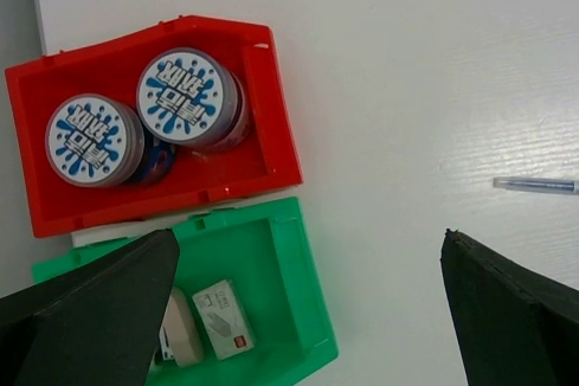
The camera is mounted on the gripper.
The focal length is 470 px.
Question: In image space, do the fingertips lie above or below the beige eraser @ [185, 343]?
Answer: The fingertips appear above the beige eraser @ [185, 343] in the picture.

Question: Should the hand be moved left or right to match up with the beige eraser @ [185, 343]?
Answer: Should be left.

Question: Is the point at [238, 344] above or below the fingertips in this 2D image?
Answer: The point at [238, 344] appears below the fingertips in the 2D image.

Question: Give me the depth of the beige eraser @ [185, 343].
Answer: 345 mm from the camera.

